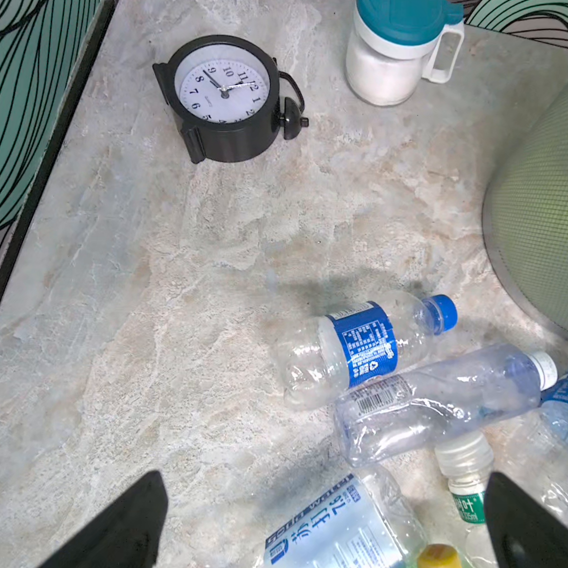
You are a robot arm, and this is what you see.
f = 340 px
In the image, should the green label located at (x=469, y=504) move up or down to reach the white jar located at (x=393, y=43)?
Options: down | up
up
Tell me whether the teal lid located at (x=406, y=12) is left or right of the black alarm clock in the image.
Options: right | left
right
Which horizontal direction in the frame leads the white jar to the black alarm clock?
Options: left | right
left
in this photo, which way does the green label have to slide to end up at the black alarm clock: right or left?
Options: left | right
left
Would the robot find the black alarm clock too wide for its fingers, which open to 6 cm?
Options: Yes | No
Yes
